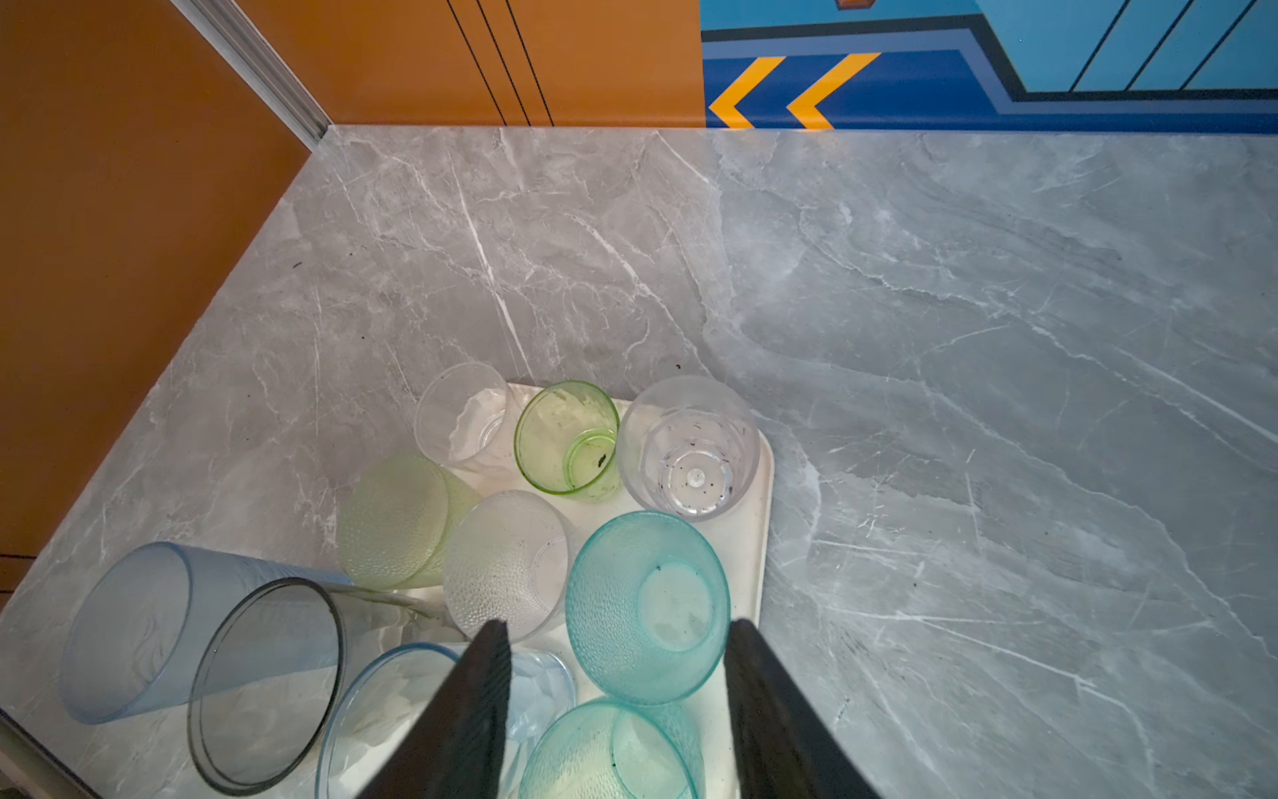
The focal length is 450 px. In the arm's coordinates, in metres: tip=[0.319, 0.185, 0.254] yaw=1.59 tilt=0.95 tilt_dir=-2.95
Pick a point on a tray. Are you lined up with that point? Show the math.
Tray: pixel (734, 531)
Spot straight below the gripper: (685, 631)
Error right in the picture: about 0.027 m
Error up in the picture: about 0.057 m
Picture right, in the arm's axes = (cos(yaw), sin(yaw)) = (cos(1.59), sin(1.59)) = (-0.019, 1.000)
Picture up, in the arm's axes = (-sin(yaw), cos(yaw)) = (-1.000, -0.019)
Move = error right * picture right + error up * picture up = 0.027 * (-0.019, 1.000) + 0.057 * (-1.000, -0.019) = (-0.058, 0.026) m
Goal = tip + move = (0.319, 0.185) + (-0.058, 0.026) = (0.261, 0.211) m
Distance to move = sqrt((-0.058)^2 + 0.026^2) = 0.064 m
Lined up (within 0.02 m)? 0.064 >= 0.02, so no
